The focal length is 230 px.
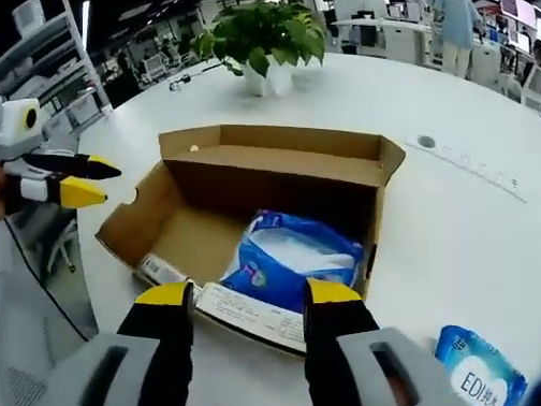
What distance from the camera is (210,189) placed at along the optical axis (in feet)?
0.98

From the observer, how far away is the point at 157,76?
401.2 cm

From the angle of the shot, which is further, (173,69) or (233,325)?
(173,69)

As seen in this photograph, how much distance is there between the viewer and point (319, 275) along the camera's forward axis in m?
0.17

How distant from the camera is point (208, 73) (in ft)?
3.46

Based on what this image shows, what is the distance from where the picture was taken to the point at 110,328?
216mm

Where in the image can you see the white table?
[503, 220]

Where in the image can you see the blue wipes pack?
[480, 379]

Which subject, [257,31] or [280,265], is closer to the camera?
[280,265]

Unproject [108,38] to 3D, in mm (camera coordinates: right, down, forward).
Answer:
(-3905, -4046, 3382)

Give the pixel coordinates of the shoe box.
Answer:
[267, 161]

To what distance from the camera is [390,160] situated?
218 mm

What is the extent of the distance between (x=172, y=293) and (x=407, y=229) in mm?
266

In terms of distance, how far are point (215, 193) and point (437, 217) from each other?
1.011 feet

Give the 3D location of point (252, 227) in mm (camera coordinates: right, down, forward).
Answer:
(-19, 26, 239)

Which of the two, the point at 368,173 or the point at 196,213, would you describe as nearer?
the point at 368,173

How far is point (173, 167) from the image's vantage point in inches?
11.86

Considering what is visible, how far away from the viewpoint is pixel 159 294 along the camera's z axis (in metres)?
0.09

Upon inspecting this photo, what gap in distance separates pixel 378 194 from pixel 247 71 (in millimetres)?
533

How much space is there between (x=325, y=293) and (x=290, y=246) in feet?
0.34
